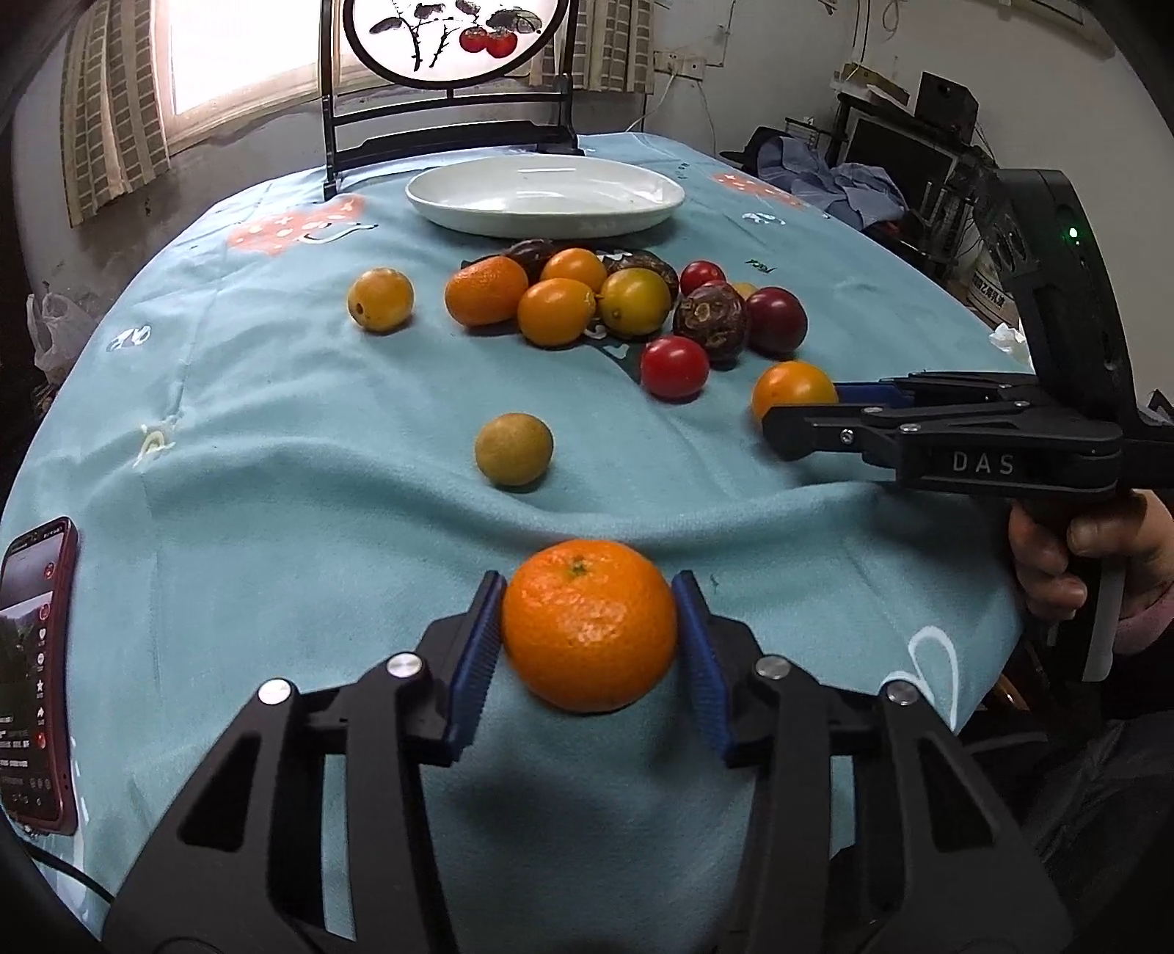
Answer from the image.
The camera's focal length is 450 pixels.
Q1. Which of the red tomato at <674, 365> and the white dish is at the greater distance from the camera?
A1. Probably the white dish.

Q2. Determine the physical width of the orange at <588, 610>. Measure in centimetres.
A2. 4.1 centimeters wide.

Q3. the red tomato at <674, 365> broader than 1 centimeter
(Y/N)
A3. Y

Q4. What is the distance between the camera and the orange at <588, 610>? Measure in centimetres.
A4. 9.5 centimeters.

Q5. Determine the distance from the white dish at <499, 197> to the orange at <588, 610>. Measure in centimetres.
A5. About 42.9 centimeters.

